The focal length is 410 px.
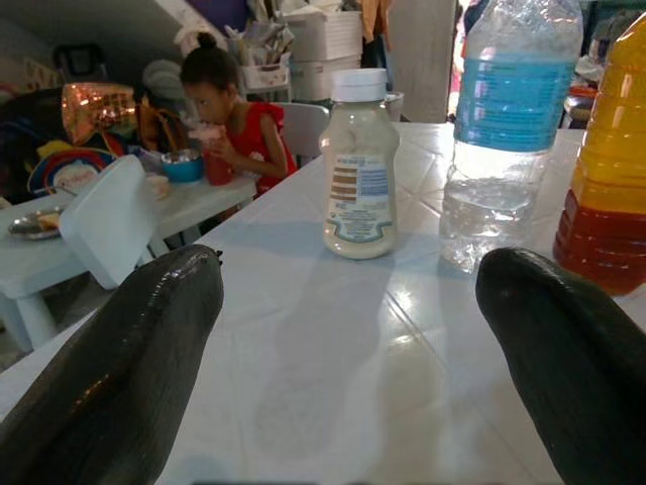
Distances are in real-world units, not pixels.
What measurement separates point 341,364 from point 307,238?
0.157 metres

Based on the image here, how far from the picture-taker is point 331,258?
1.106ft

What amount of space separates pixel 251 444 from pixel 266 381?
38 mm

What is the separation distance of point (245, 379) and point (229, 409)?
0.020 meters

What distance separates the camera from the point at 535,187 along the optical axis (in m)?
0.270

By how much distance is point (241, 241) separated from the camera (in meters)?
0.370

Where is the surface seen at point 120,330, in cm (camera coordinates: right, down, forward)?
(-3.1, 1.4, 6.2)

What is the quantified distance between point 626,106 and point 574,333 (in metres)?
0.245

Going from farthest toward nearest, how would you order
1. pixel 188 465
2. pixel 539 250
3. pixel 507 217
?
pixel 539 250 → pixel 507 217 → pixel 188 465

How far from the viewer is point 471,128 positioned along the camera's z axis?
28.4 centimetres

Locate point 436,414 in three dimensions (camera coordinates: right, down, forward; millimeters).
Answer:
(53, 84, 198)

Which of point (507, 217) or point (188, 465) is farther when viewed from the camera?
point (507, 217)

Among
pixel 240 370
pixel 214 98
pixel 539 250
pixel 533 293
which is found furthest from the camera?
pixel 214 98

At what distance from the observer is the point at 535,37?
9.24 inches

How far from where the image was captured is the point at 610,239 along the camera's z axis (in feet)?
0.894

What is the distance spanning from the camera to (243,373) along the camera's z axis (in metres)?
0.228

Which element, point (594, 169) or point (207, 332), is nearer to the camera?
point (207, 332)

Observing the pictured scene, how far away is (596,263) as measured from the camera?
0.284m

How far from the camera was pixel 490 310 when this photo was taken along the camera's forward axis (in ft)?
0.319

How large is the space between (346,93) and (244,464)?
230mm

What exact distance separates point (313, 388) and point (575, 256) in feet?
0.693

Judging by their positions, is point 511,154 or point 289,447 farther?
point 511,154

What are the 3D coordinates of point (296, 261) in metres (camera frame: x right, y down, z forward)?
(-0.024, 0.016, 0.336)
